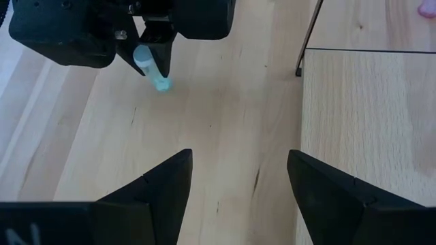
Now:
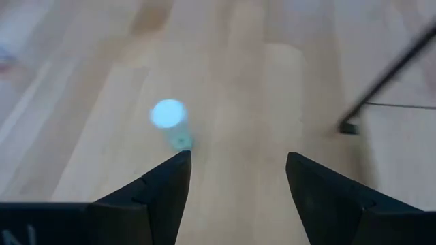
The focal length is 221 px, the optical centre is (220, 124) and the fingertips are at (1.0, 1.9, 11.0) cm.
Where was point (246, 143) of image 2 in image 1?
[217, 86]
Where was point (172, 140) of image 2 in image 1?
[153, 81]
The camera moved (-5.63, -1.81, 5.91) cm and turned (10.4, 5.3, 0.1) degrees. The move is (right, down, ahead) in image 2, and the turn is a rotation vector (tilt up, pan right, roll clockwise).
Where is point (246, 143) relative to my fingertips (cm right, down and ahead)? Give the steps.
Match in image 1: (217, 86)
Lens distortion: small
Without the rotation = (217, 86) rotated by (-10.4, -5.3, -0.1) degrees = (197, 126)
Shift in x = 197 - 246 = -49 px
Pixels from centre = 197 - 220 = -23 px
Depth = (focal length · move right - pixels from centre · move ahead) / shift = (221 · (-5.63) - (-23) · 5.91) / (-49) = (-1244.23 - (-135.93)) / (-49) = -1108.3 / (-49) = 22.6 cm
Right of the camera = (x - centre x) · depth / focal length = (246 - 220) · 22.6 / 221 = 2.7 cm
Down from the camera = (y - centre y) · depth / focal length = (143 - 124) · 22.6 / 221 = 1.9 cm
Offset = (right, down, depth) - fingertips = (2.7, 1.9, 22.6) - (1.0, 1.9, 11.0) = (1.7, 0.0, 11.6) cm
Between the fingers? no
